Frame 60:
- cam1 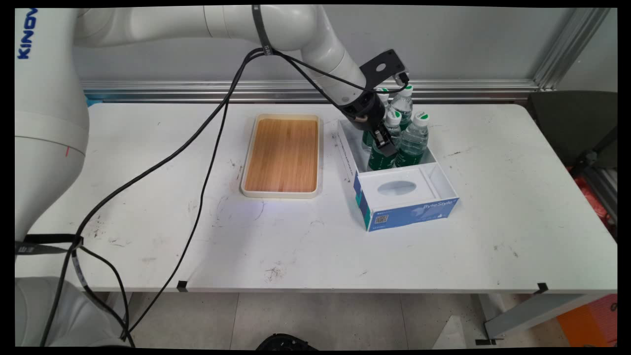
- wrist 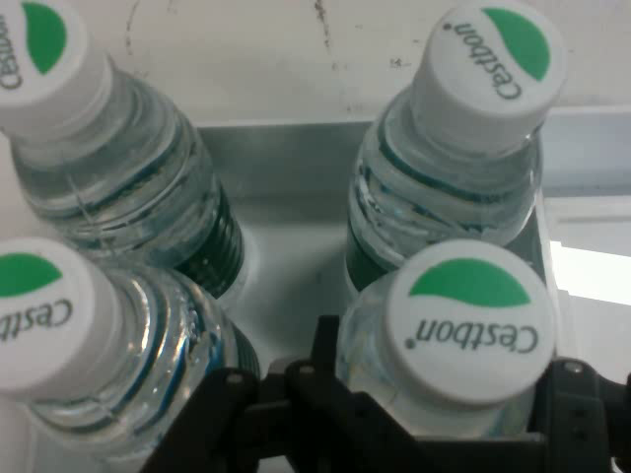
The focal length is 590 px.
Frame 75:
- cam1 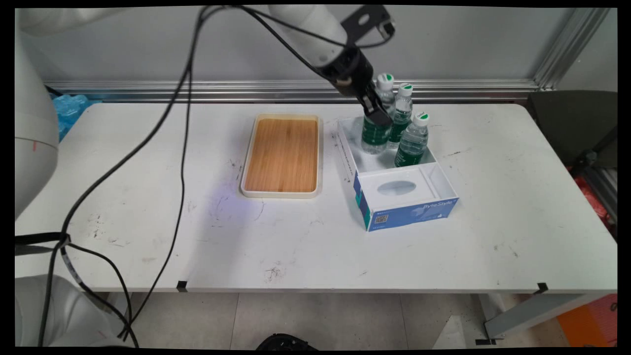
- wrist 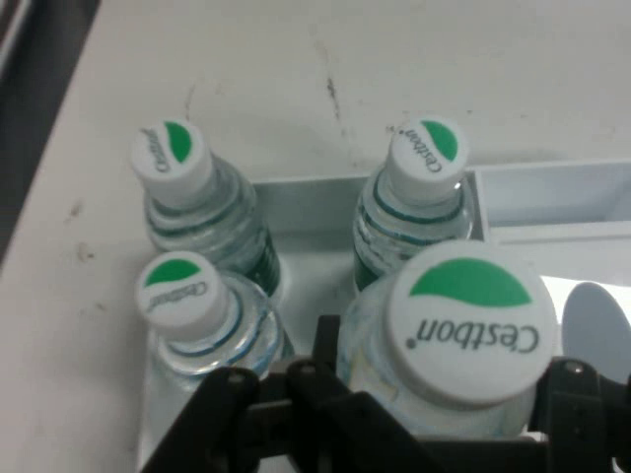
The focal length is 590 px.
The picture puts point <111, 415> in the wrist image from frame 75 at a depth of 402 mm.
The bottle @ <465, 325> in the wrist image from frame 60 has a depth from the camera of 125 mm.
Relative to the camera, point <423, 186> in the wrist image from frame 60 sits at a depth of 170 mm.
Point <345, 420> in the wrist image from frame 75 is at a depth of 105 mm.
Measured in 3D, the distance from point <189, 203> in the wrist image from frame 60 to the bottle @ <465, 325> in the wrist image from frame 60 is 109 mm.
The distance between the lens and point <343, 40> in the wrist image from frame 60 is 373 mm.
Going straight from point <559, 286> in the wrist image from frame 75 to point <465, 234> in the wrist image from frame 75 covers 88 mm.
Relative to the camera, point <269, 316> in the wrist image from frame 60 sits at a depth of 311 mm.
